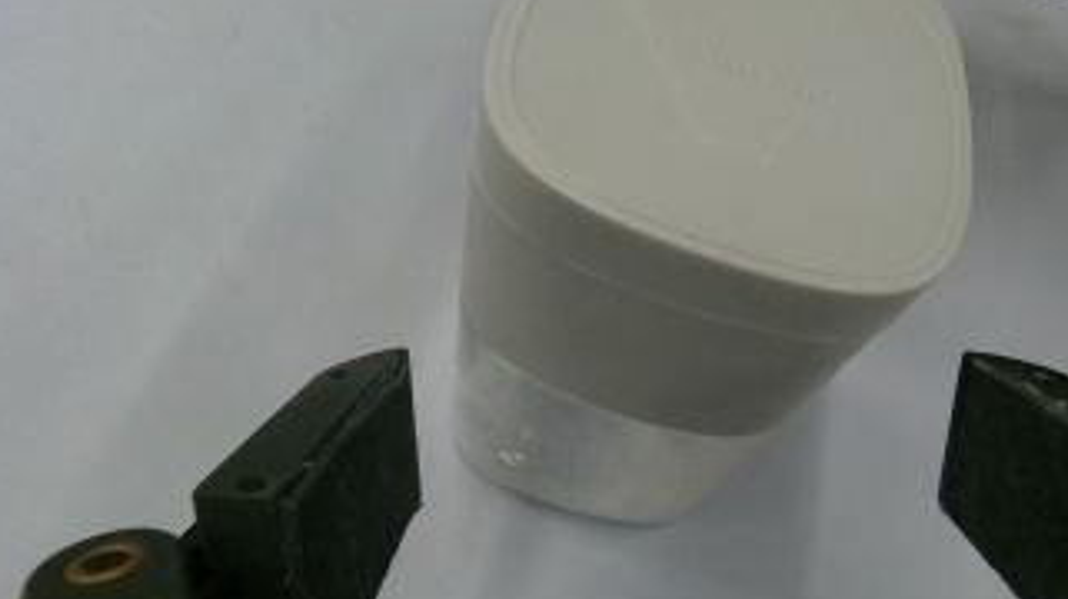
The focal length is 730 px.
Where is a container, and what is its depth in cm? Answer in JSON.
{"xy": [687, 297], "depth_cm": 9.6}
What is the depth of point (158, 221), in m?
0.201
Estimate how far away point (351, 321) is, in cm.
20.0
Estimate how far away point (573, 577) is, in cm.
18.1
